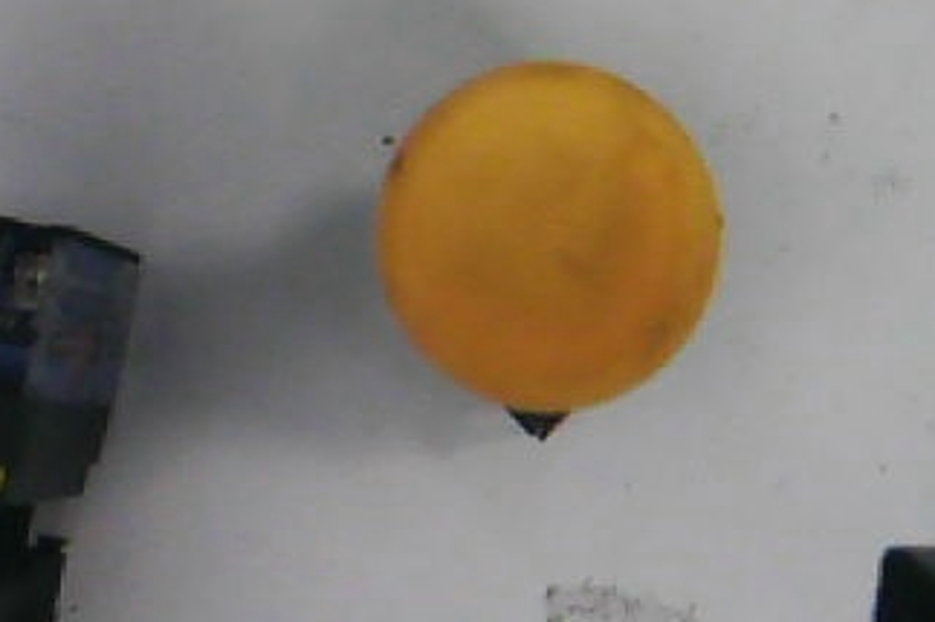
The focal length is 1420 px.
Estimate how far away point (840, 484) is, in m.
0.234
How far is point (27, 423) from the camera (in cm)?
19.4
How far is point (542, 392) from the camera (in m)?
0.155
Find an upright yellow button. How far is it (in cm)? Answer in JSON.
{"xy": [551, 232], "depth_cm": 15.3}
